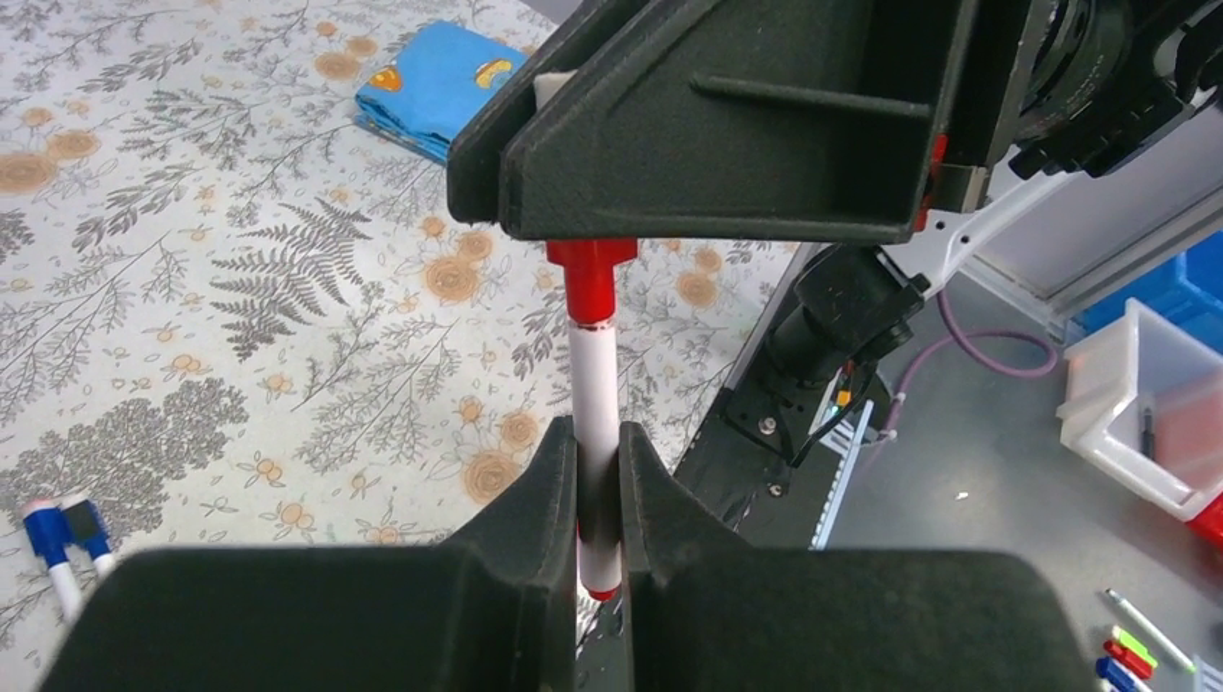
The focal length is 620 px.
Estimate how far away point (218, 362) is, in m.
0.42
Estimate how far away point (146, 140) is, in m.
0.49
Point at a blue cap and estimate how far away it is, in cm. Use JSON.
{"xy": [43, 519], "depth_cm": 33.8}
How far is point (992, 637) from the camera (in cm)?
3.2
